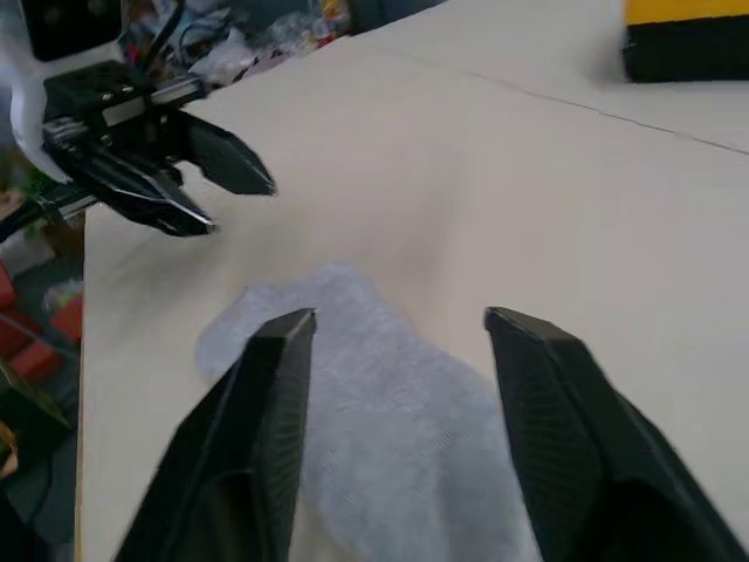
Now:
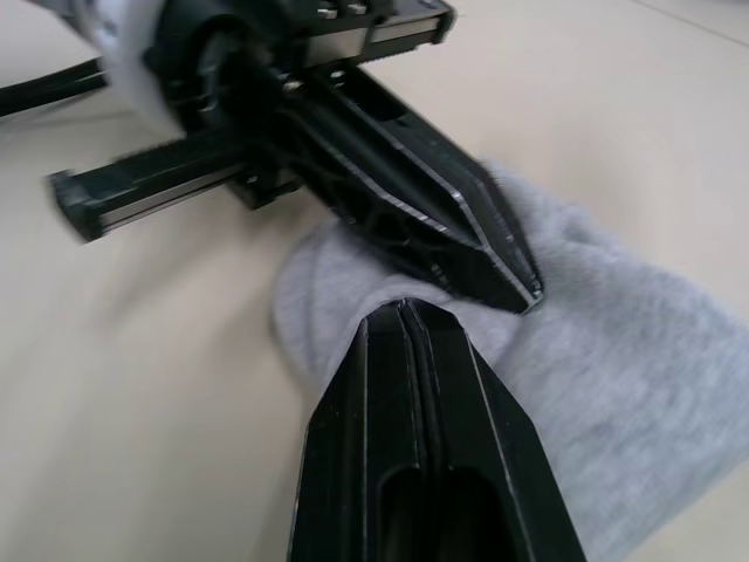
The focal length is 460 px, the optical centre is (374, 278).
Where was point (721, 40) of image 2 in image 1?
[668, 125]
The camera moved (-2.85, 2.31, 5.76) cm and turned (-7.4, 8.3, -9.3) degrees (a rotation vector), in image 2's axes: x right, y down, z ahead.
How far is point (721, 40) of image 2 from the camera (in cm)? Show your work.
Match in image 1: (668, 125)
Lens distortion: small
With the camera's turn undone = (668, 125) rotated by (7.4, -8.3, 9.3) degrees = (616, 115)
Parallax in x = 616 - 721 = -105 px
Pixels from centre = 616 - 374 = 242 px
Depth = (focal length * move right - pixels from centre * move ahead) / parallax = (460 * (-2.85) - 242 * 5.76) / (-105) = (-1311 - 1393.92) / (-105) = -2704.92 / (-105) = 25.8 cm
